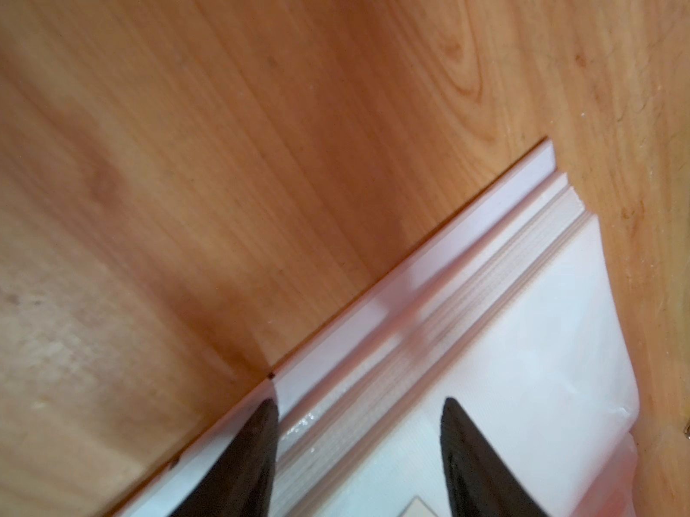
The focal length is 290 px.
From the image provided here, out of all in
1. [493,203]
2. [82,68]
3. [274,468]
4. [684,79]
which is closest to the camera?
[82,68]

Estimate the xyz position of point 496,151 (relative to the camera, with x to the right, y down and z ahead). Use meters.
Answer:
(0.065, -0.043, 0.120)

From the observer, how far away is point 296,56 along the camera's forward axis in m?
0.083

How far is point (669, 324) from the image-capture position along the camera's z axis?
23.8cm

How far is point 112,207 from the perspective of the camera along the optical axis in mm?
73

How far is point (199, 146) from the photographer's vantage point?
7.8 cm

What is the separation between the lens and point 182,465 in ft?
0.296

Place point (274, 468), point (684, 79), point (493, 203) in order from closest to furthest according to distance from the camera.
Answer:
point (274, 468) < point (493, 203) < point (684, 79)

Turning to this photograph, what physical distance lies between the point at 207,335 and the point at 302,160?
2.23 inches

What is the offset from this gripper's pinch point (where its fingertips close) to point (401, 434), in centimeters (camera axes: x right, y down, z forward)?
(1.9, 1.9, 2.2)

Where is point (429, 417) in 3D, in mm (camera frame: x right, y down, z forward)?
(36, 63, 123)

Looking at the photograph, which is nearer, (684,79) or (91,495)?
(91,495)

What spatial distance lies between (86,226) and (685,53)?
1.023ft

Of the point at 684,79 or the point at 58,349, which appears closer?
the point at 58,349

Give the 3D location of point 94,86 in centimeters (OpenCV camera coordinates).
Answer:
(-5.7, -3.7, 6.7)

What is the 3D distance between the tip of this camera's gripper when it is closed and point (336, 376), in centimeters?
1.4

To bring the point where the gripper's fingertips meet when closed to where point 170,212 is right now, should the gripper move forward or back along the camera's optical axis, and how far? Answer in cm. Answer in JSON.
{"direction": "back", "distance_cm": 1.9}

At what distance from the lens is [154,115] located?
7.3 cm

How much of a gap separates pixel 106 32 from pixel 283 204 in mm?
53

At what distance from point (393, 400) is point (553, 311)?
97 millimetres

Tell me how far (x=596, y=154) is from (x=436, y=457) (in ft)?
0.549

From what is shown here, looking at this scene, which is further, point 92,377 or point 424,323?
point 424,323

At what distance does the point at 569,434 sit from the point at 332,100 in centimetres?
22.8

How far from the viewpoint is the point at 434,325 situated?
116mm

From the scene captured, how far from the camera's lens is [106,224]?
0.073 meters

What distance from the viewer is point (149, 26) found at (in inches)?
2.71

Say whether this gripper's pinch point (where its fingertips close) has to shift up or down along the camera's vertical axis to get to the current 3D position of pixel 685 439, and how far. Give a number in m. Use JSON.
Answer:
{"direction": "down", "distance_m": 0.150}
